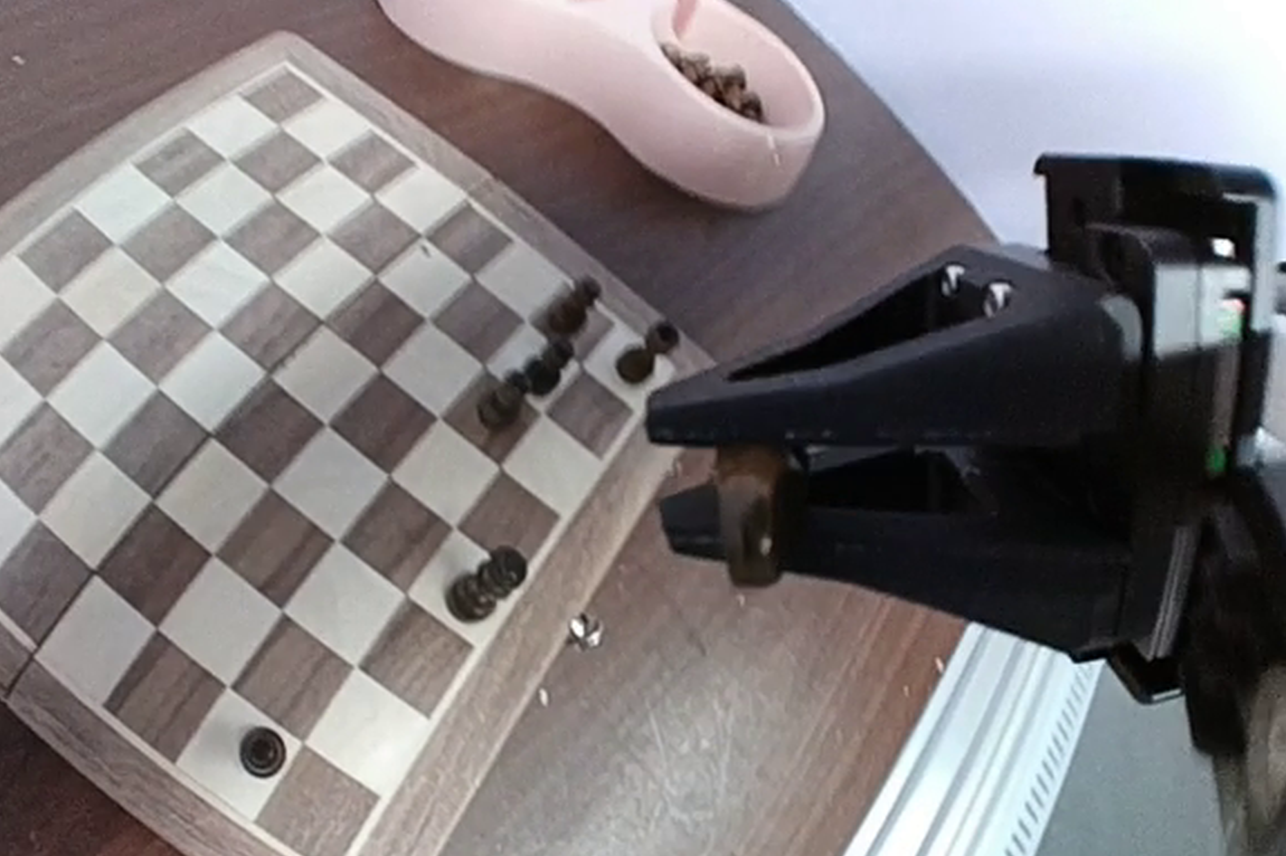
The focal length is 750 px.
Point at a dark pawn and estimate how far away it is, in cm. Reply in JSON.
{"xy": [636, 365], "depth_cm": 31.4}
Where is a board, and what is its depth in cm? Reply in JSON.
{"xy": [242, 322], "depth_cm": 23.3}
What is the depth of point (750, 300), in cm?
41.2
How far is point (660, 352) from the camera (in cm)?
29.9
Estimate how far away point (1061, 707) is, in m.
0.453
